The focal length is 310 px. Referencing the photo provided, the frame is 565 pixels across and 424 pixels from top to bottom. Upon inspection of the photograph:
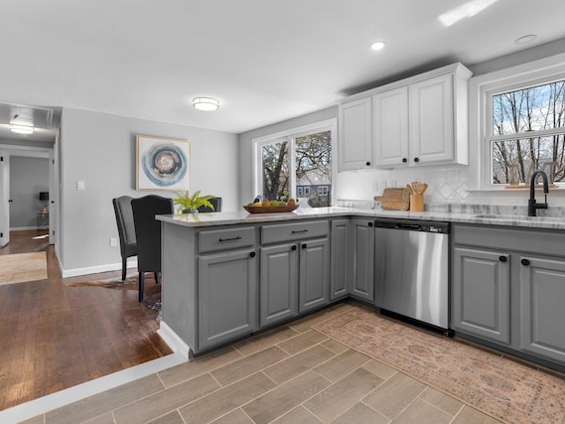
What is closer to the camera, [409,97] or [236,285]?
[236,285]

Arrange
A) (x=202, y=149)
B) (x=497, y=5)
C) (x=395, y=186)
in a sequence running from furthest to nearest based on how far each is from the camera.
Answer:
1. (x=202, y=149)
2. (x=395, y=186)
3. (x=497, y=5)

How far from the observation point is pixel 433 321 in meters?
2.38

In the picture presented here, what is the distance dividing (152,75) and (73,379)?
8.86 feet

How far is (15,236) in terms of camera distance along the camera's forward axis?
8.16m

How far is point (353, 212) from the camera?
115 inches

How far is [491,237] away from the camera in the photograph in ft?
6.84

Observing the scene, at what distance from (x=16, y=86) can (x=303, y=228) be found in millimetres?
3496

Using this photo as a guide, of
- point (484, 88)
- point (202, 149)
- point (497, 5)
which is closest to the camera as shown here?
point (497, 5)

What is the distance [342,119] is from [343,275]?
175 centimetres

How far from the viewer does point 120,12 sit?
6.84 ft

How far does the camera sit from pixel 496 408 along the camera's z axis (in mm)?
1543

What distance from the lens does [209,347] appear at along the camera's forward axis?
2046 millimetres

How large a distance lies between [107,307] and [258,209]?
1.82m

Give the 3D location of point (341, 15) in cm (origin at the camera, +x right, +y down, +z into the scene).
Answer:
(40, -134, 210)

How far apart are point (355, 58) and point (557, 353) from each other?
2588 mm

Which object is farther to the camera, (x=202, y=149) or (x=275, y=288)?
(x=202, y=149)

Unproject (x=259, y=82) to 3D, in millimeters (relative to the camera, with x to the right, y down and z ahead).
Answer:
(-244, -1391, 3341)

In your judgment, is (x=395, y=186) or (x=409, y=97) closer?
(x=409, y=97)

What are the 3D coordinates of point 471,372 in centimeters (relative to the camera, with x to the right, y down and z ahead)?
(115, 98, 186)

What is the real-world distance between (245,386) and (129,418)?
58 centimetres

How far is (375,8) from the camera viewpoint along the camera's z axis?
6.60 feet

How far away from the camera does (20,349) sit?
221cm
